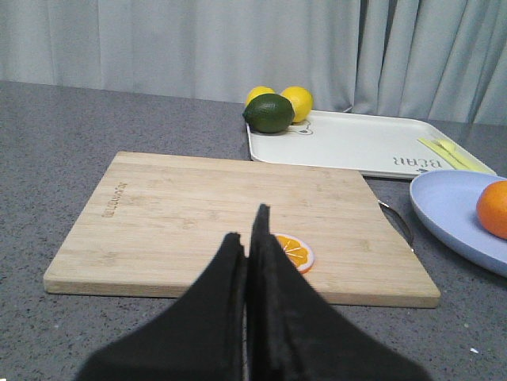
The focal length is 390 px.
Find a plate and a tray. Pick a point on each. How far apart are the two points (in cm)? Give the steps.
Plate: pixel (444, 196), depth: about 52.4 cm
Tray: pixel (375, 146), depth: about 68.4 cm
Offset in the image plane: about 8.8 cm
Depth offset = 68.4 - 52.4 = 16.0 cm
Straight-line distance = sqrt(offset in the image plane^2 + depth offset^2) = sqrt(8.8^2 + 16.0^2) = 18.3 cm
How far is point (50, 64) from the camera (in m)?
0.77
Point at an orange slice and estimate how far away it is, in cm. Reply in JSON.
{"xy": [298, 252], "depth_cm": 36.1}
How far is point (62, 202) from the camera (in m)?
0.43
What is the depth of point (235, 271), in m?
0.10
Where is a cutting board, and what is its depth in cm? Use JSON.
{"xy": [154, 222], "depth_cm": 38.3}
